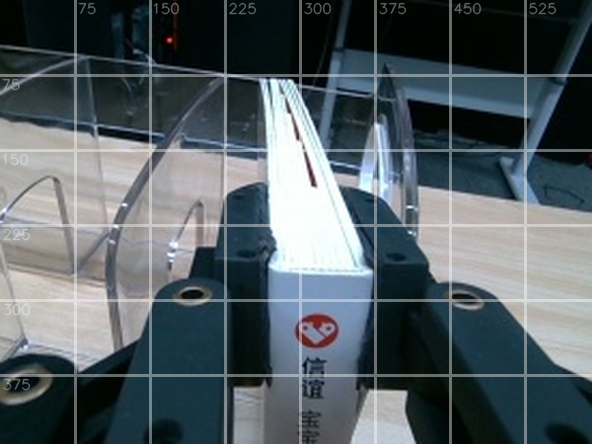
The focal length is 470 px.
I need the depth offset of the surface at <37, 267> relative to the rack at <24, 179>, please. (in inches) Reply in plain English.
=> The gap is 2.8 inches.
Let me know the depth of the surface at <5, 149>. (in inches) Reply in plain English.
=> That's 7.6 inches.
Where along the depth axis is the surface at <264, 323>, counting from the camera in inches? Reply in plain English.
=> Estimated at 3.2 inches.
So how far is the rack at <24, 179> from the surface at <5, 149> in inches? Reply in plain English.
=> approx 0.9 inches
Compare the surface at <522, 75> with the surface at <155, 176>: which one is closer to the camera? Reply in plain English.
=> That would be the surface at <155, 176>.
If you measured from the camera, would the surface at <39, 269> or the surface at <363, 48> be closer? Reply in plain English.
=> That would be the surface at <39, 269>.
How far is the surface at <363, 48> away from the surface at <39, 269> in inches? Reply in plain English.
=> It's about 63.2 inches.
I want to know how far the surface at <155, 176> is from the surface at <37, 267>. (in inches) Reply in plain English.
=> Estimated: 7.1 inches.
